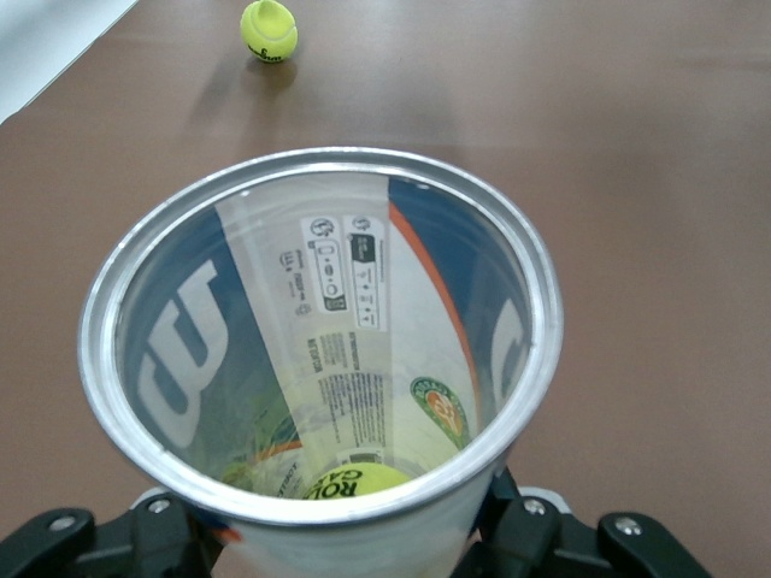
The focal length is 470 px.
Q1. Is my end effector aligned on the can seen at column 319, row 310 inside 1 inch? Format: JSON
A1. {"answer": false}

